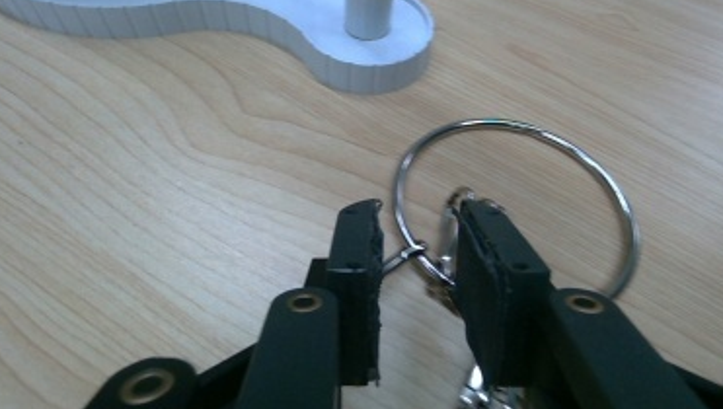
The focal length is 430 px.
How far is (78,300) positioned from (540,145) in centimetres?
17.1

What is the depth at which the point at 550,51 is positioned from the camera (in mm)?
200

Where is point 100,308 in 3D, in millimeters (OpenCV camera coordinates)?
(-78, 31, 130)

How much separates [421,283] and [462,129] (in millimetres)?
69

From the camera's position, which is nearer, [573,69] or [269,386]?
[269,386]

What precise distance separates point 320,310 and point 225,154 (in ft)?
0.359

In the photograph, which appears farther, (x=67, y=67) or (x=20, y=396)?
(x=67, y=67)

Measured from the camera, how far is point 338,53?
0.173 metres

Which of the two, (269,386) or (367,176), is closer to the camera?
(269,386)

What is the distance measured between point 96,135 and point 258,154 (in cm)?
6.2

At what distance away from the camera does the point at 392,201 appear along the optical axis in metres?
0.153

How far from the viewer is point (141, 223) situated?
0.145 m

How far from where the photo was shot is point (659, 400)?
4.8 centimetres

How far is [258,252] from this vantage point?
0.463 ft

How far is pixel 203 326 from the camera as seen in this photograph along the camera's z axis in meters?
0.128

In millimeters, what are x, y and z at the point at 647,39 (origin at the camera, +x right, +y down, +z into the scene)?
(146, -84, 208)

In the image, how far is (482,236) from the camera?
0.085 meters

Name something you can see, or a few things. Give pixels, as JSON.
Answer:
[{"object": "metal ring", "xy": [515, 203]}]
